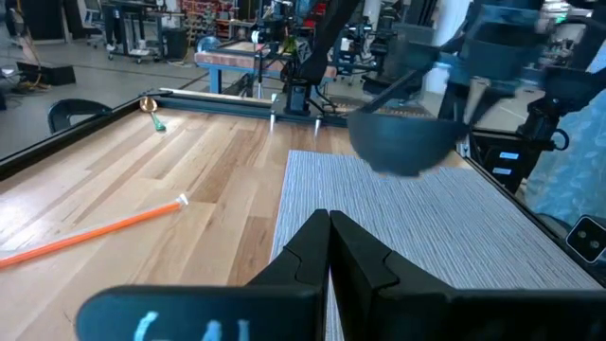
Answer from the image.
### Distance of the point at x=235, y=86 from the lens? Use metres. Number only.
2.185

### Give the depth of the point at x=50, y=167 relative to the camera. Use metres. Number only.
0.435

### How much distance separates the camera from the point at x=240, y=170? Use metres. Number only.
0.491

### Which one is less deep in the scene, the point at x=32, y=44 or the point at x=535, y=150?
point at x=535, y=150

### Is the point at x=261, y=38 in excess of 1 m from the lens? (Y/N)
Y

### How much distance separates the camera from the point at x=548, y=143? Use metres. Number only.
0.771

